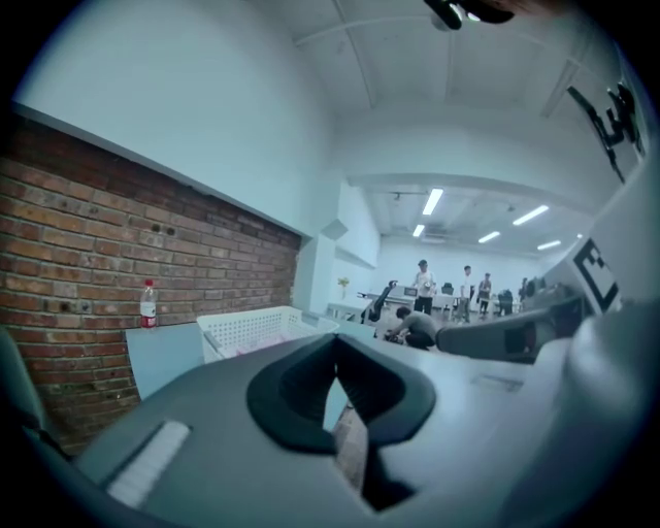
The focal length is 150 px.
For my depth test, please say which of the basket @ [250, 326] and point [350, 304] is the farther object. Point [350, 304].
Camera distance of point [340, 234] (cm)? 173.7 cm.
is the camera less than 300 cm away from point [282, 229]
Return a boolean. True
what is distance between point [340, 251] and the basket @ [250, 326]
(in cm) 202.1 cm.
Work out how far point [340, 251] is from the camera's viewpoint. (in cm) 241.1 cm.
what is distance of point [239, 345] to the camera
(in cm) 42.2 cm.
